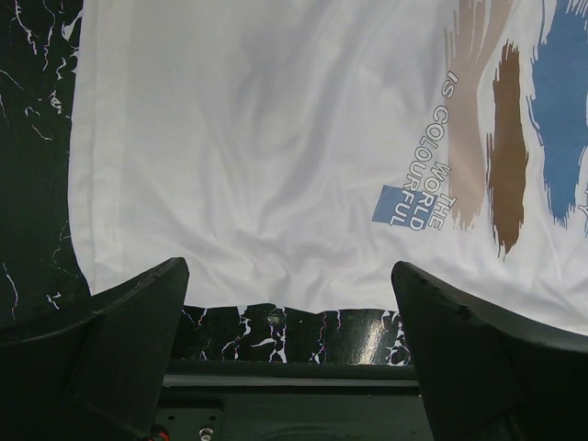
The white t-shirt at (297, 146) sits one hundred thirty-three millimetres from the gripper's fingertips.
